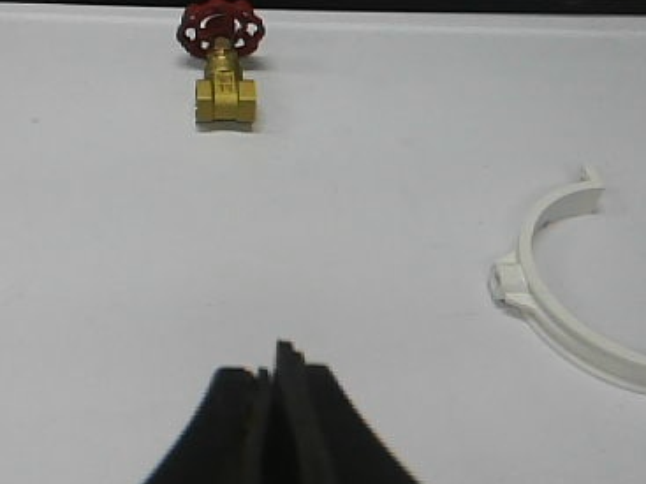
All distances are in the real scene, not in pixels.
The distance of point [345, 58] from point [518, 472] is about 288 mm.
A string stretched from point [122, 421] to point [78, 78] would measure 235 mm.
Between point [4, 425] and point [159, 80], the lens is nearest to point [4, 425].
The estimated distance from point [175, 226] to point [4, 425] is 132 mm.
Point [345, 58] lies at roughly 551 mm from the camera.
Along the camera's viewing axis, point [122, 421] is 358 mm out.
